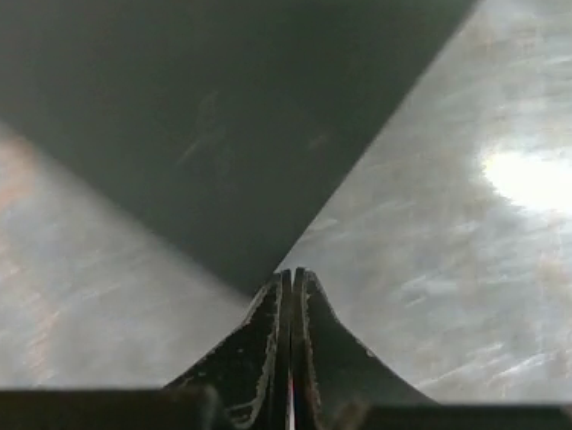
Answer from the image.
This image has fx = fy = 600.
Identify whichever of the spot at pixel x=494, y=51 and the spot at pixel x=266, y=389 lies farther from the camera.
1. the spot at pixel x=494, y=51 2. the spot at pixel x=266, y=389
Answer: 1. the spot at pixel x=494, y=51
Is the spot at pixel x=435, y=78 less than 30 cm from the camera?
1. No 2. Yes
Answer: 2. Yes
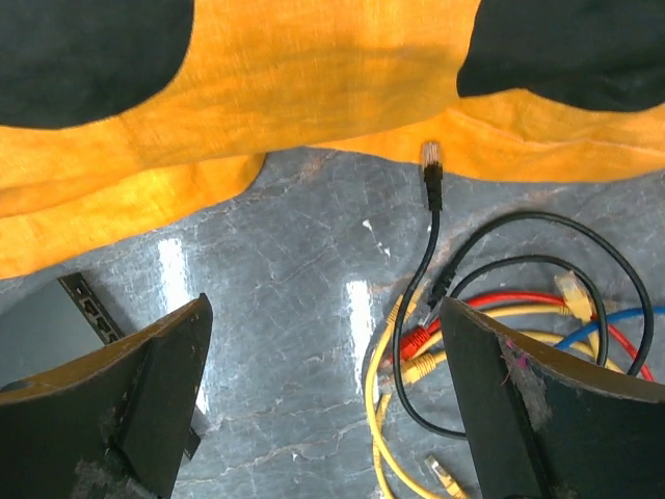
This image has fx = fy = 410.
Identify whichever of the spot at pixel x=580, y=472 and the spot at pixel x=149, y=137 lies farther from the camera.
1. the spot at pixel x=149, y=137 2. the spot at pixel x=580, y=472
Answer: 1. the spot at pixel x=149, y=137
Is the spot at pixel x=568, y=269 less than 71 cm from the camera?
1. Yes 2. No
Answer: 1. Yes
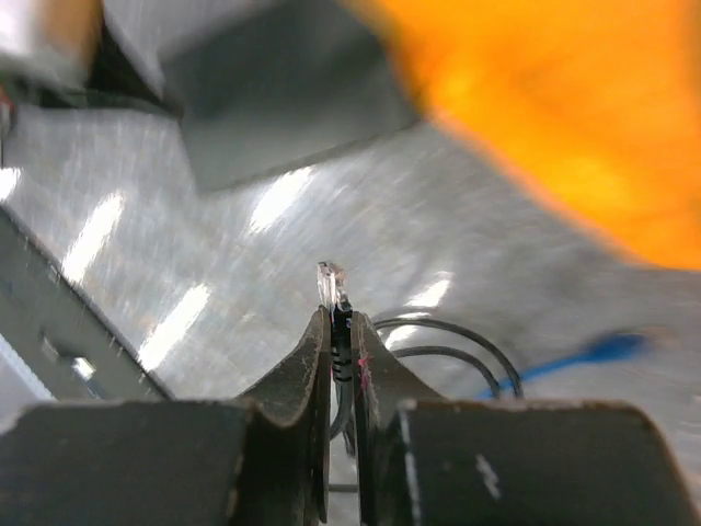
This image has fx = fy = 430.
Identify whichever of the spot at pixel x=506, y=159 and the spot at pixel x=692, y=170 lies farther from the camera.
1. the spot at pixel x=506, y=159 2. the spot at pixel x=692, y=170
Answer: 1. the spot at pixel x=506, y=159
Is the spot at pixel x=127, y=461 less than 2 cm from the camera?
1. No 2. Yes
Answer: 1. No
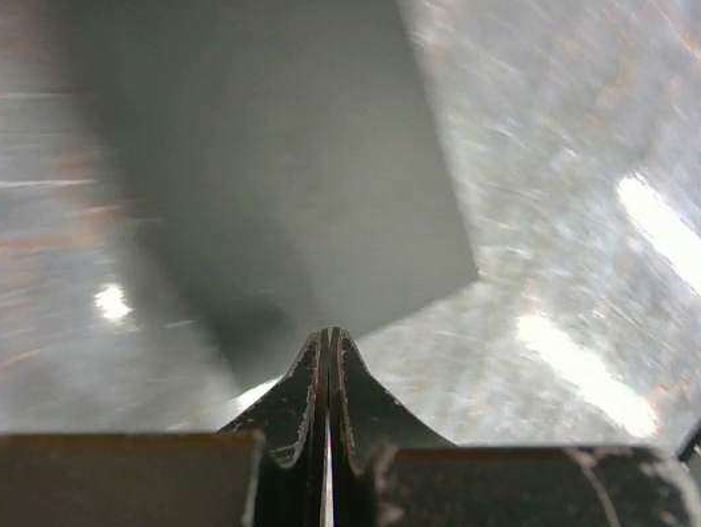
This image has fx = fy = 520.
Identify whichever of the spot at pixel x=591, y=139 and the spot at pixel x=52, y=311 lies farther from the camera.
1. the spot at pixel x=591, y=139 2. the spot at pixel x=52, y=311
Answer: 1. the spot at pixel x=591, y=139
Is the spot at pixel x=252, y=36 less than 10 cm from the camera?
1. No 2. Yes
Answer: 1. No
